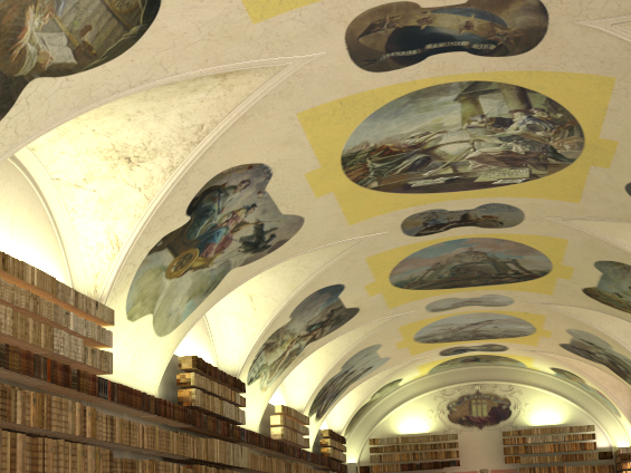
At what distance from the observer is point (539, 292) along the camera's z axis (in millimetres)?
25434

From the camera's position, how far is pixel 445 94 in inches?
550

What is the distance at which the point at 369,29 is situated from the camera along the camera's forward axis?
12.0m

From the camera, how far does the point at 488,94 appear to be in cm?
1401

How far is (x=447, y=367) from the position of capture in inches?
1498

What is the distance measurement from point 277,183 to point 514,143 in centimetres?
378

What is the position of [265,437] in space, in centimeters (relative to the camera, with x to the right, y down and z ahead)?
(-118, 471, 2287)

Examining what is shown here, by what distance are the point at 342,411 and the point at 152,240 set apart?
23139 millimetres

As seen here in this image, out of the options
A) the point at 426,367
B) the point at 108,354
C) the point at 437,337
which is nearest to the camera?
the point at 108,354

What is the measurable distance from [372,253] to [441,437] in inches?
707

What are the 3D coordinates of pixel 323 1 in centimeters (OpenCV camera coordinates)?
(9, -258, 1121)

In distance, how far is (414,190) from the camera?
17.7 m

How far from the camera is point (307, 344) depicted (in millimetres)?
24804

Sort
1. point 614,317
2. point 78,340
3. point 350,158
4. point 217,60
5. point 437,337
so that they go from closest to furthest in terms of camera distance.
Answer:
point 217,60 → point 78,340 → point 350,158 → point 614,317 → point 437,337

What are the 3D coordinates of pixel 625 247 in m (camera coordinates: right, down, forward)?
(6.17, 0.21, 19.68)

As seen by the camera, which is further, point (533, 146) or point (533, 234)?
point (533, 234)

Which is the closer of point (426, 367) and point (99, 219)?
point (99, 219)

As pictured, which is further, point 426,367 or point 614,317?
point 426,367

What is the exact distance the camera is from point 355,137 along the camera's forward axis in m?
15.0

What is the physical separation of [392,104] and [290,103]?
1634 mm

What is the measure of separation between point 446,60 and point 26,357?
21.0ft

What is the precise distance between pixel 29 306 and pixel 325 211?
7.23m

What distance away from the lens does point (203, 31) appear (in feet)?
36.1
